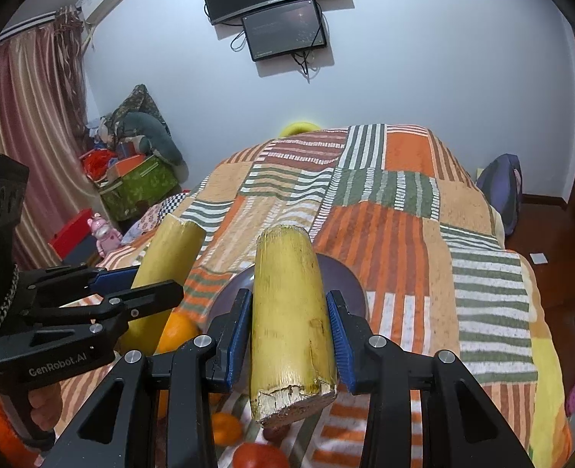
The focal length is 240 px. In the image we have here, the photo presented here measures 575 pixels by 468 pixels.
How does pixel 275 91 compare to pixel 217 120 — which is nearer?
pixel 275 91

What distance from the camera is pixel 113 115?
120.3 centimetres

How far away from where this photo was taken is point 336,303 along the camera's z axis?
0.340 ft

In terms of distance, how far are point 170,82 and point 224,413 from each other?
5.588ft

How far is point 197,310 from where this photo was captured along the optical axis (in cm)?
30.4

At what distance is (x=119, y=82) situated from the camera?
3.909ft

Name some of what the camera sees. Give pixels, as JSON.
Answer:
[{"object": "plate", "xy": [345, 287]}, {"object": "bag", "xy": [500, 188]}, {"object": "red tomato", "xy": [259, 462]}]

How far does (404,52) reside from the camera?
823 millimetres

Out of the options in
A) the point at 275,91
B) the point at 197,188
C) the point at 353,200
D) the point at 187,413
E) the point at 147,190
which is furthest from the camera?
the point at 147,190

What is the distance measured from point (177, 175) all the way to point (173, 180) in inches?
2.94

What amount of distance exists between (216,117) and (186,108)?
24.0cm

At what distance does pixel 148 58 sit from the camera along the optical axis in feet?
3.50

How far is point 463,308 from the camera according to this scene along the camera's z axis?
0.20 metres

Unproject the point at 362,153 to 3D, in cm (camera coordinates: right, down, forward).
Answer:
(17.5, -18.8, 51.4)

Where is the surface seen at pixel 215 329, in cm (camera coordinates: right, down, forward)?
(-2.8, 3.7, 8.5)

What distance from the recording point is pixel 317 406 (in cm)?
7.7

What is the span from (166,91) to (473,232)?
68.63 inches

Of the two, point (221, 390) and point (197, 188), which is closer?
point (221, 390)
